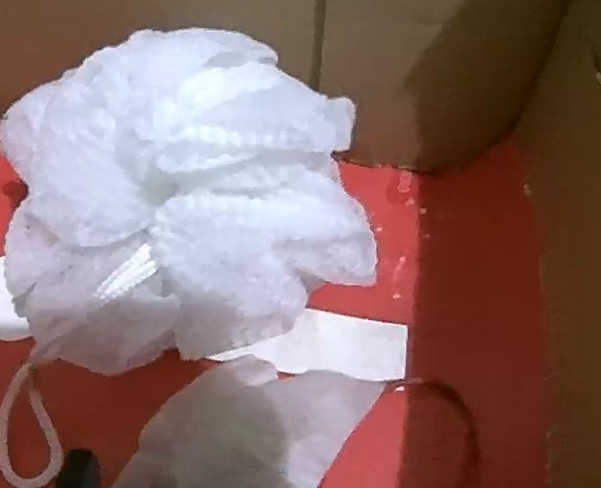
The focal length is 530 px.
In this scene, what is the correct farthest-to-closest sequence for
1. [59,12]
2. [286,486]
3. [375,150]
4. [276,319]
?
[375,150]
[59,12]
[276,319]
[286,486]

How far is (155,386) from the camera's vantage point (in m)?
0.134

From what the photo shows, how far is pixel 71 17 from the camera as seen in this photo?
5.92 inches

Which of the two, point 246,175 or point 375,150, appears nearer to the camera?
point 246,175

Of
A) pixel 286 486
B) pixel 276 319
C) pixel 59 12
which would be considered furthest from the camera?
pixel 59 12

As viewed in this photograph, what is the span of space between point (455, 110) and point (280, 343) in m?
0.093

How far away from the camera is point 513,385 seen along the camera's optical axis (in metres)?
0.127

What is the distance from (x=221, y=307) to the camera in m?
0.117

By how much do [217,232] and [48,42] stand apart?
106 mm

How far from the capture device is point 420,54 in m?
0.151

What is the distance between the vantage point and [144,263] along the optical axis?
11.1 cm

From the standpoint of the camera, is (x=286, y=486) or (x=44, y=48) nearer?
(x=286, y=486)

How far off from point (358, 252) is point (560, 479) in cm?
6.8

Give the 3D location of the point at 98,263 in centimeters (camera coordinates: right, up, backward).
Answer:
(-4.5, -0.4, -11.2)

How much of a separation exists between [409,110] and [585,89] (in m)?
0.062

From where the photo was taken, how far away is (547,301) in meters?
0.128

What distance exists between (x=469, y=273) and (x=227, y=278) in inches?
3.17

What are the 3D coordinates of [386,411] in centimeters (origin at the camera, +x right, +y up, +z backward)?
(2.5, -4.4, -14.0)

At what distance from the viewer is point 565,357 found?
0.371 feet

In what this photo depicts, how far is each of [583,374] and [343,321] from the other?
0.237 ft

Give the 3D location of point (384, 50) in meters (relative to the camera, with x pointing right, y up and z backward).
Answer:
(0.027, 0.058, -0.152)

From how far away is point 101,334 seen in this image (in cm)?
11.6

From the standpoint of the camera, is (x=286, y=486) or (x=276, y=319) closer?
(x=286, y=486)
